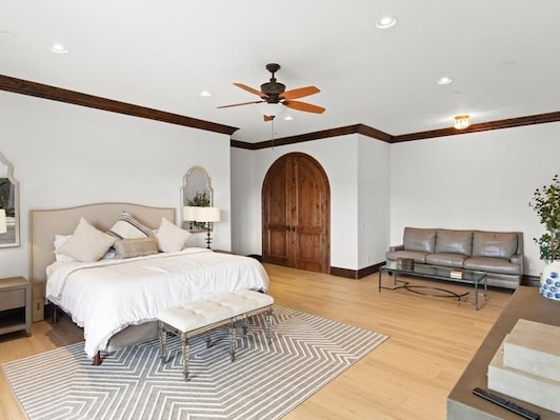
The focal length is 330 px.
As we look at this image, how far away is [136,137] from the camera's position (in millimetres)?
4855

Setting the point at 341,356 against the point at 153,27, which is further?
the point at 341,356

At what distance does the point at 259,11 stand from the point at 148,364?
120 inches

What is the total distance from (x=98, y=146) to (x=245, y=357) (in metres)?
3.40

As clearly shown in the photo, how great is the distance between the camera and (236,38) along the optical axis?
9.35 feet

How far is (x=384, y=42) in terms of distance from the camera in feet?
9.84

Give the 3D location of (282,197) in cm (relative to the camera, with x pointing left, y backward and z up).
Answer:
(-4, -735, 27)

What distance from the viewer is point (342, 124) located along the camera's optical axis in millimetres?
6037

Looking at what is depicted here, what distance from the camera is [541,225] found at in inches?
224

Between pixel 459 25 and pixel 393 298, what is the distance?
11.9 ft

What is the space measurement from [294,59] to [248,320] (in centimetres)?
291

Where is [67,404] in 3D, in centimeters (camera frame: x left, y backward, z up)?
(152, -231, -140)

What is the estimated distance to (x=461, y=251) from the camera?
6.08 meters

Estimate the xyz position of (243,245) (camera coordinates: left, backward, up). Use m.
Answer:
(0.88, -7.98, -0.86)

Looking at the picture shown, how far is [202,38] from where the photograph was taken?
2842 millimetres

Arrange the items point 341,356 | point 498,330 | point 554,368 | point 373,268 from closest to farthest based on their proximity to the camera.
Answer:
point 554,368 → point 498,330 → point 341,356 → point 373,268

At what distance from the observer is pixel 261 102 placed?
354 cm

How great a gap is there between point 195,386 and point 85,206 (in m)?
2.94

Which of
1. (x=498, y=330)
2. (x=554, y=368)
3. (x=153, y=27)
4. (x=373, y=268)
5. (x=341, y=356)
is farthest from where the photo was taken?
(x=373, y=268)

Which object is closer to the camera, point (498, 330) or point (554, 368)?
point (554, 368)

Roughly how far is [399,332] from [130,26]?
3.95 m

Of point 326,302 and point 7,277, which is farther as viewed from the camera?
point 326,302

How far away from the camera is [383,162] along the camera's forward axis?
703 cm
